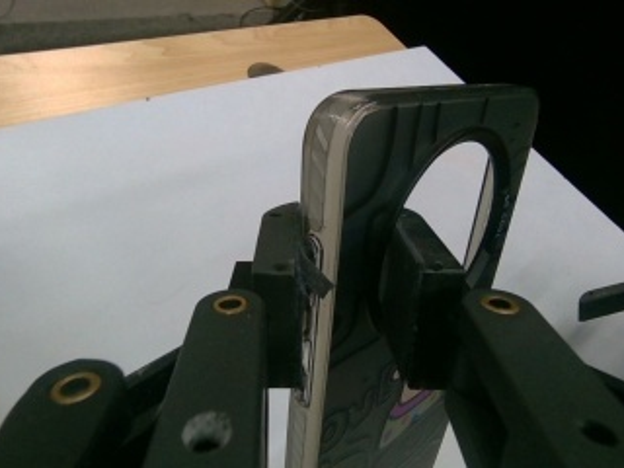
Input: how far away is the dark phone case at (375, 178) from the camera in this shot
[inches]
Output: about 3.1 inches
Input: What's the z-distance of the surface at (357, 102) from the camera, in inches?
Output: about 3.0 inches
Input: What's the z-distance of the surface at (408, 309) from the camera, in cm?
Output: about 7.9 centimetres
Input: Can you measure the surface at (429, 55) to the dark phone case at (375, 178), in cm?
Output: about 56.0 centimetres
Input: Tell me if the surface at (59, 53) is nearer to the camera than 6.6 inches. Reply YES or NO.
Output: NO
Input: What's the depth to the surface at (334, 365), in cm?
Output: about 9.1 centimetres
